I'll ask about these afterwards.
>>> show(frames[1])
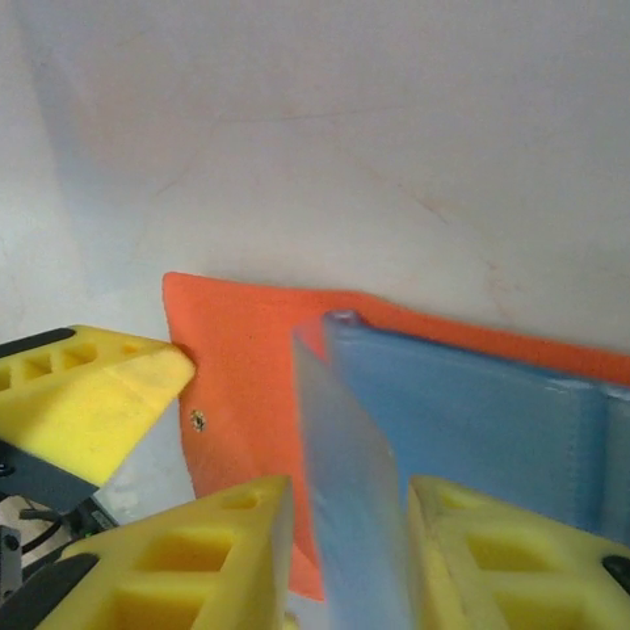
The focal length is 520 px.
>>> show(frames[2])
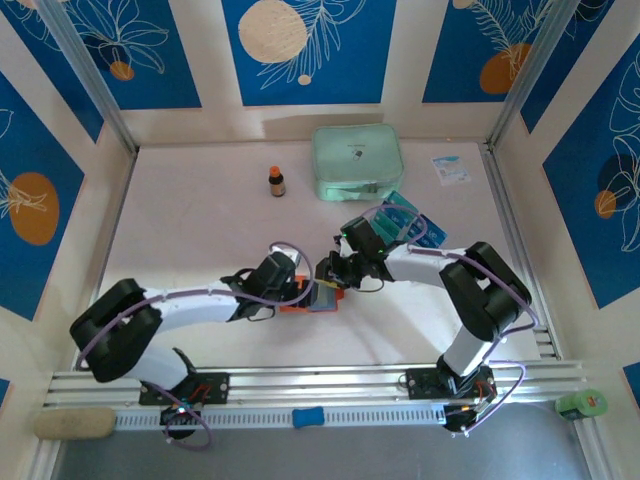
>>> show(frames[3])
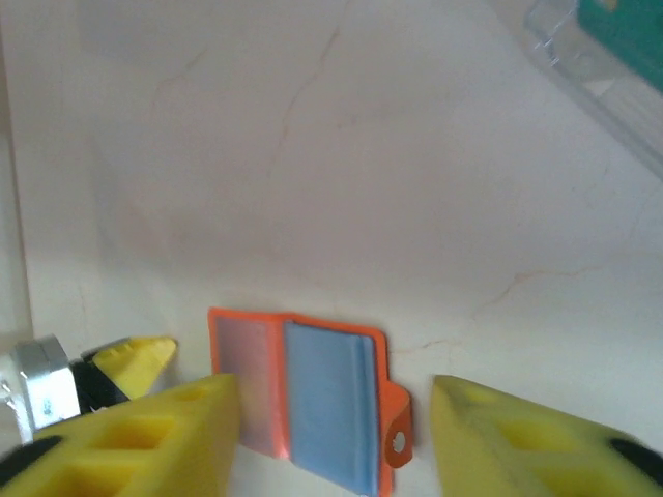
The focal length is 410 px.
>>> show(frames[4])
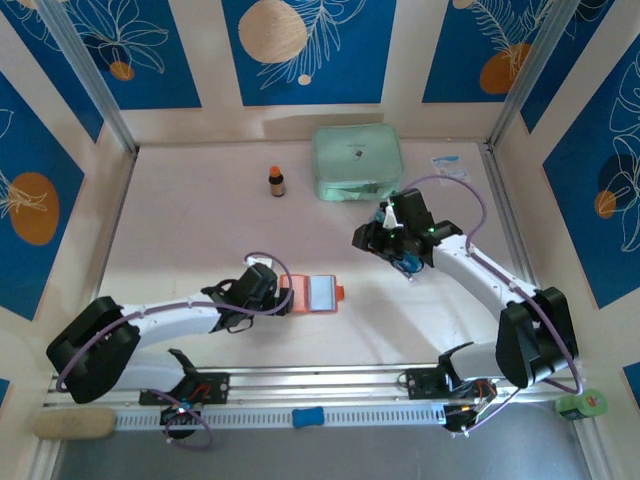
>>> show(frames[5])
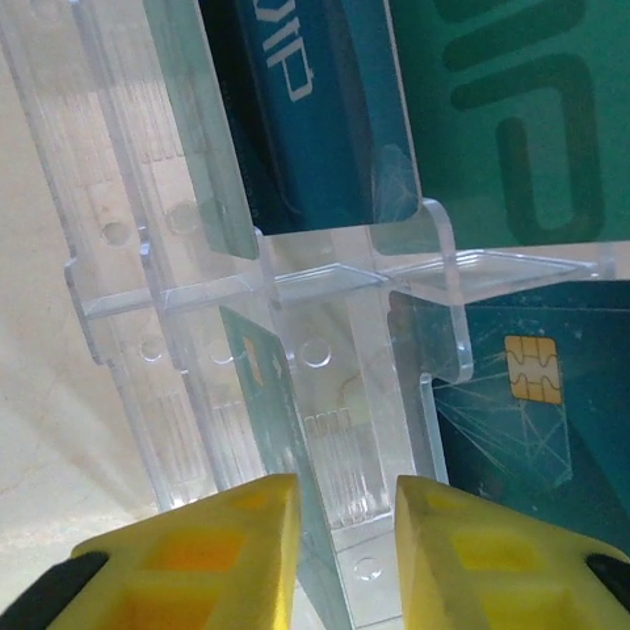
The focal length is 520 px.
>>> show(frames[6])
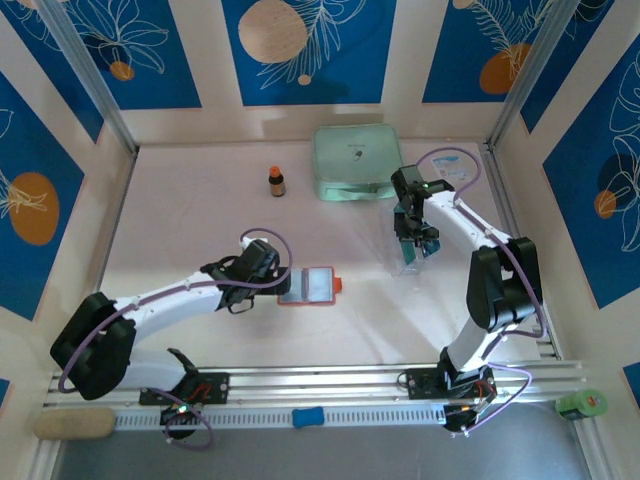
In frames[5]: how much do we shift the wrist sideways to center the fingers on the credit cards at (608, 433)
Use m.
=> right: 0.038 m
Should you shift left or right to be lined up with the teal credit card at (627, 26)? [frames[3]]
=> right
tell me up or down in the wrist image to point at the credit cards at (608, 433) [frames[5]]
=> up
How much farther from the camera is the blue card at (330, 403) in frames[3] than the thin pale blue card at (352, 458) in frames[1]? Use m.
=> 0.114 m
